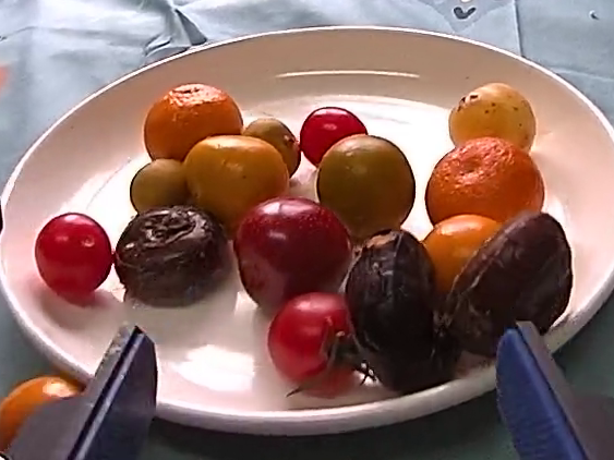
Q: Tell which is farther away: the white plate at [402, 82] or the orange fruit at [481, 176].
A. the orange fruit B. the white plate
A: B. the white plate
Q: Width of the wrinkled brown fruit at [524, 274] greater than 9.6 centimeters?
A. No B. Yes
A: A. No
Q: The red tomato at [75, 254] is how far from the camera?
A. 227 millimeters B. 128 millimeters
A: A. 227 millimeters
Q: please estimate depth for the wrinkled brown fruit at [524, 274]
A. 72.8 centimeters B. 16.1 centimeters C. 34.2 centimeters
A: B. 16.1 centimeters
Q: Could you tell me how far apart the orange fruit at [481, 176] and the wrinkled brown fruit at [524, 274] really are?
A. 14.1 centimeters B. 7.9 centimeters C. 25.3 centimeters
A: B. 7.9 centimeters
